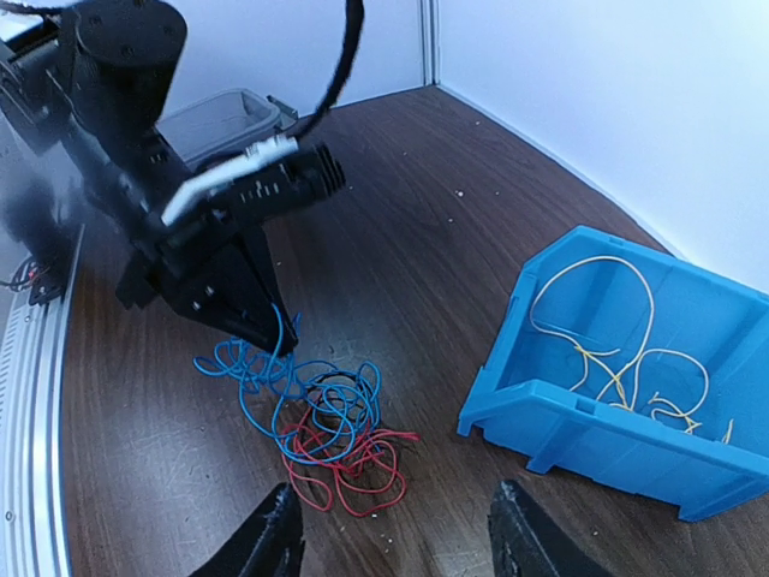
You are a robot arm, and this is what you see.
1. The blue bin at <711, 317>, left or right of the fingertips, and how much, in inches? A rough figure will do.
Looks like 10 in right.
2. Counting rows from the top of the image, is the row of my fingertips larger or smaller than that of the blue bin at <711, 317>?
The row number is larger for the fingertips.
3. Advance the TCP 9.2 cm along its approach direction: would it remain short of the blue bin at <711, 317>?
yes
